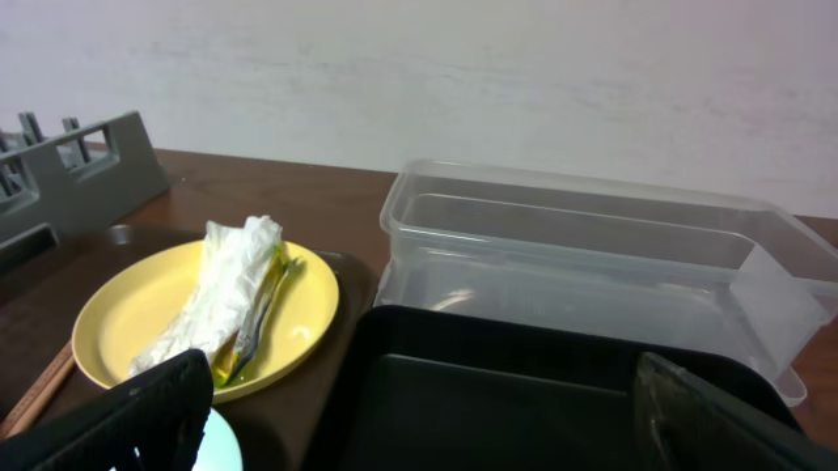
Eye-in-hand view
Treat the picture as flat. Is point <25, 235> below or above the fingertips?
Above
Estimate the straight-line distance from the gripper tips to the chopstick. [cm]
About 29.5 centimetres
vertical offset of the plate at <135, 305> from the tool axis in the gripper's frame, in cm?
12.2 centimetres down
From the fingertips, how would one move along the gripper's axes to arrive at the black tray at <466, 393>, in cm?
3.5 centimetres right; 15.2 centimetres down; 15.1 centimetres forward
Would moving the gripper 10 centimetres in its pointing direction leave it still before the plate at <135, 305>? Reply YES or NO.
YES
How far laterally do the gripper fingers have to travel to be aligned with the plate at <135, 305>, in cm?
22.6 centimetres left
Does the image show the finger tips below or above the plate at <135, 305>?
Below
